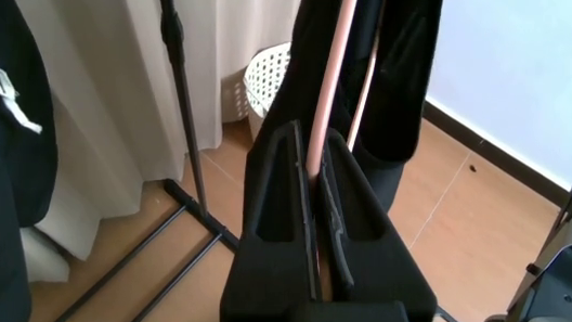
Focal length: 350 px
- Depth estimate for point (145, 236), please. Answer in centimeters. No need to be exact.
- 118 centimeters
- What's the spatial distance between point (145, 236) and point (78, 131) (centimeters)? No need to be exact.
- 54 centimeters
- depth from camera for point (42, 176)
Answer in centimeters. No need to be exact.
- 55 centimeters
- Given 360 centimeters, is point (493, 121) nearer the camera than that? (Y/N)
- Y
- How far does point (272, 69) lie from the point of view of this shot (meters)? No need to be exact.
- 1.37 meters
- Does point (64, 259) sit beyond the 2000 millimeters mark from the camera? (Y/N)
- N
